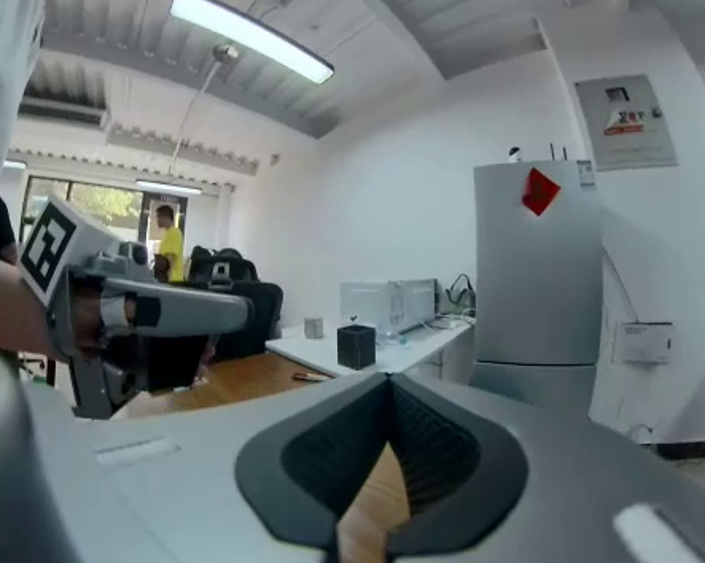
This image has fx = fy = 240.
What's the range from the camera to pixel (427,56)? roughly 4.3 ft
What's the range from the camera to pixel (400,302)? roughly 3.5 ft
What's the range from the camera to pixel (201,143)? roughly 10.0 ft
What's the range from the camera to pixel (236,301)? roughly 0.6 ft
